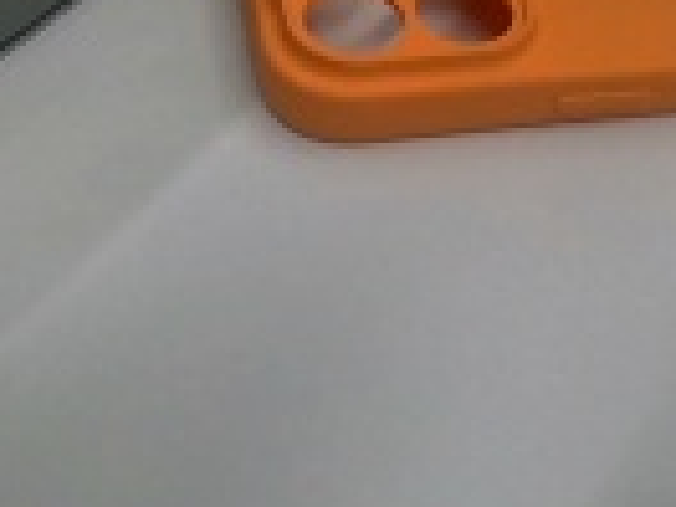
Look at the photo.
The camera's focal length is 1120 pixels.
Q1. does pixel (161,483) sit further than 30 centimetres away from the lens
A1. no

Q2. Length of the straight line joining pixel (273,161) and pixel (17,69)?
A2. approx. 4.9 centimetres

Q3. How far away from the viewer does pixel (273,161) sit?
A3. approx. 18.9 centimetres

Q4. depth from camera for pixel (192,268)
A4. approx. 17.5 centimetres

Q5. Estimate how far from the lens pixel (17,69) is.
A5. approx. 19.8 centimetres

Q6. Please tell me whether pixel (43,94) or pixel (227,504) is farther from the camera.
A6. pixel (43,94)

